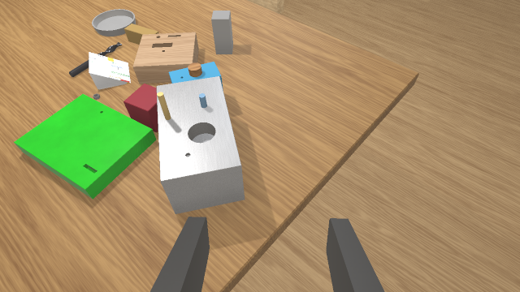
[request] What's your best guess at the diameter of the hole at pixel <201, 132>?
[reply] 3.5 centimetres.
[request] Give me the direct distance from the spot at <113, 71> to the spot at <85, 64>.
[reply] 7.2 centimetres.
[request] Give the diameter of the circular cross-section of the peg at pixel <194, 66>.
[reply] 2.0 centimetres.
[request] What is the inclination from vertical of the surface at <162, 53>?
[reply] 90°.
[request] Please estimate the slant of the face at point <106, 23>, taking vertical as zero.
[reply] 88°.
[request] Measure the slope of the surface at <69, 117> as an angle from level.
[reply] 0°.
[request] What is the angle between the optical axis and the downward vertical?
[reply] 40°.
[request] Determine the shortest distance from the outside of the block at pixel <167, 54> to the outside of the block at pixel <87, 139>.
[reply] 8.5 centimetres.
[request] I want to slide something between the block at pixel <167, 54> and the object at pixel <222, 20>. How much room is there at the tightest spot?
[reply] 3.6 centimetres.
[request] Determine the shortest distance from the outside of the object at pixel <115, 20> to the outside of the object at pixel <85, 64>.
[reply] 3.7 centimetres.
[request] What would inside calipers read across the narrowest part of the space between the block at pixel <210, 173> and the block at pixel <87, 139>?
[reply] 2.1 centimetres.
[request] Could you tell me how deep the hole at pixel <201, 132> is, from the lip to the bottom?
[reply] 2.2 centimetres.
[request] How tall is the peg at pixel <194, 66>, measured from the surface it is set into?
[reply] 1.2 centimetres.
